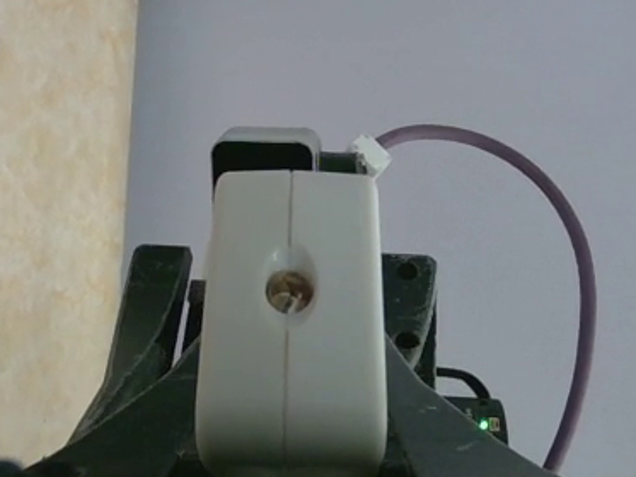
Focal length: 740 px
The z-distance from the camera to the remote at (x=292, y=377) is 8.1cm.
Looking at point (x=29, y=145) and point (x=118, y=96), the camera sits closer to point (x=29, y=145).
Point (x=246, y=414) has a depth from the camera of 7.9cm.
